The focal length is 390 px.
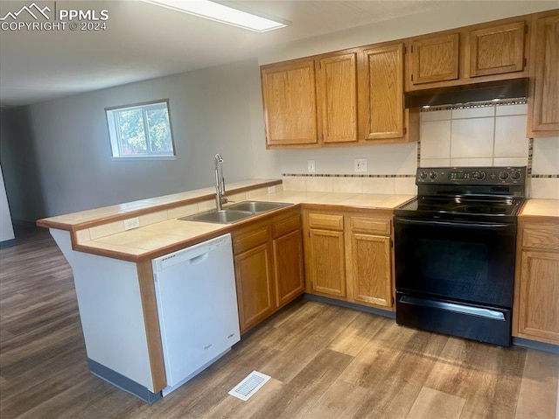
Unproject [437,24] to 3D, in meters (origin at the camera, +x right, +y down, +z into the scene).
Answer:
(1.12, -1.31, 2.76)

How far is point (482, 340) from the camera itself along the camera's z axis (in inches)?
101

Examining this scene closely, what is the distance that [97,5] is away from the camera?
229 cm

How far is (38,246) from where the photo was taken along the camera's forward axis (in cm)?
594

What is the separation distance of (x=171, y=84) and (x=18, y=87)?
1980 mm

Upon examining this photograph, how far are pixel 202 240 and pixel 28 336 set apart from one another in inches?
74.6

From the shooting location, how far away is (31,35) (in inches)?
111

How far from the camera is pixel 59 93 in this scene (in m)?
5.76

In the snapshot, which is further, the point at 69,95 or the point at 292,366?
the point at 69,95

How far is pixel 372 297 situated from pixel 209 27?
2398 mm

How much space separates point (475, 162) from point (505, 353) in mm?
1358

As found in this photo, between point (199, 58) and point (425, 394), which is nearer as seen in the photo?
point (425, 394)

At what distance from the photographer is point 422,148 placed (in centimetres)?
315

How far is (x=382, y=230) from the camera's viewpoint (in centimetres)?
288

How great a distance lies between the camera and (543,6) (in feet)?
7.88

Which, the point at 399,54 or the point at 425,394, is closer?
the point at 425,394

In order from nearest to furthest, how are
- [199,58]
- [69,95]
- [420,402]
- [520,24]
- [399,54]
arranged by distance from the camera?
[420,402] → [520,24] → [399,54] → [199,58] → [69,95]

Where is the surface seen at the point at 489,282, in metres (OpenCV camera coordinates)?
(1.34, 0.47, 2.48)

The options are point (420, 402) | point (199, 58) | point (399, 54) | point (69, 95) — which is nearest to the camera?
point (420, 402)

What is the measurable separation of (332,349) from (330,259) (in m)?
0.77

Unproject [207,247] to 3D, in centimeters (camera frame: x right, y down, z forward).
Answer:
(-44, 23, 238)

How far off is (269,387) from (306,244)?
4.28ft

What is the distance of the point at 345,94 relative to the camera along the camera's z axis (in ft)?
10.4
